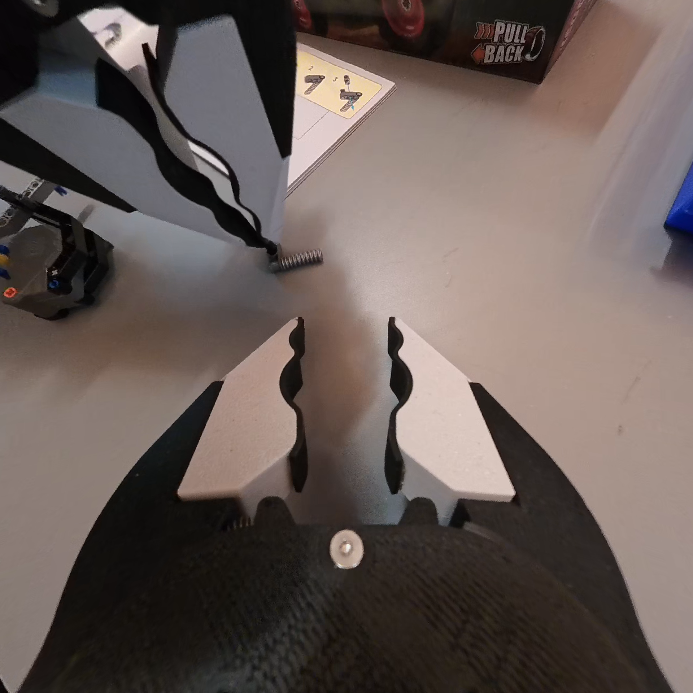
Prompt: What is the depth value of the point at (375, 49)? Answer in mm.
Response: The point at (375, 49) sits about 223mm away.

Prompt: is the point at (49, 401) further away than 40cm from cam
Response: no

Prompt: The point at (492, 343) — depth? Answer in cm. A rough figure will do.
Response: 14cm.

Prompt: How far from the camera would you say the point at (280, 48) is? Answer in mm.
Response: 75mm from the camera.

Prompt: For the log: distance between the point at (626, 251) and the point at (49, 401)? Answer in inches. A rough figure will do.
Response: Around 13in, point to point.

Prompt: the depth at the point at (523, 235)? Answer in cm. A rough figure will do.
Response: It's about 16cm away.

